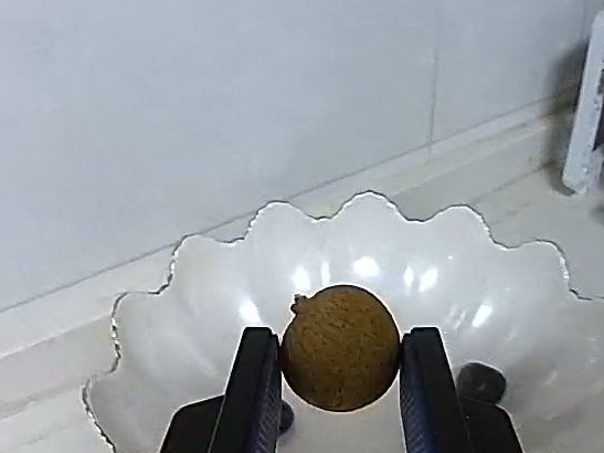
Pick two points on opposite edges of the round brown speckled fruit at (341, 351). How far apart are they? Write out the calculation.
Actual span: about 2.3 cm
Edges: (332, 285), (349, 411)
Apparent span = sqrt((349 - 332)^2 + (411 - 285)^2) = 127 px
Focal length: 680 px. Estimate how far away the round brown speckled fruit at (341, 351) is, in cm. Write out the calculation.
Depth = focal length * actual span / apparent span = 680 * 2.3 / 127 = 12.3 cm
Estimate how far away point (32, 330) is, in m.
0.362
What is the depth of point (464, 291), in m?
0.418
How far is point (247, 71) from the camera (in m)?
0.390
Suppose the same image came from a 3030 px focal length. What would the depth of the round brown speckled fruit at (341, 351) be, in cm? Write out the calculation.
Depth = focal length * actual span / apparent span = 3030 * 2.3 / 127 = 54.9 cm
